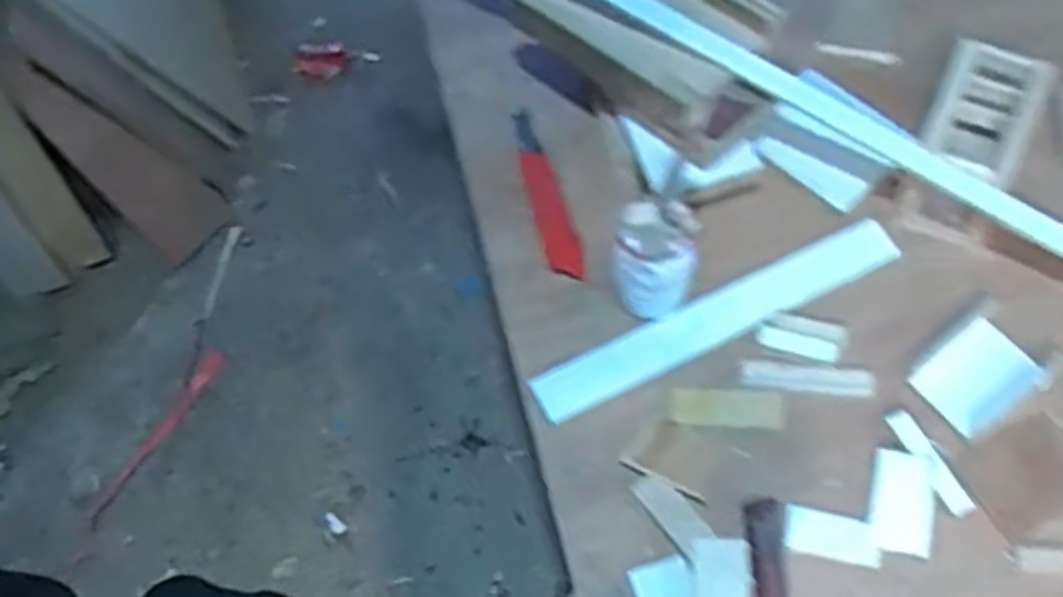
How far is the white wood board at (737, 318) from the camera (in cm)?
79.7
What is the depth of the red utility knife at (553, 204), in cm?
85.7
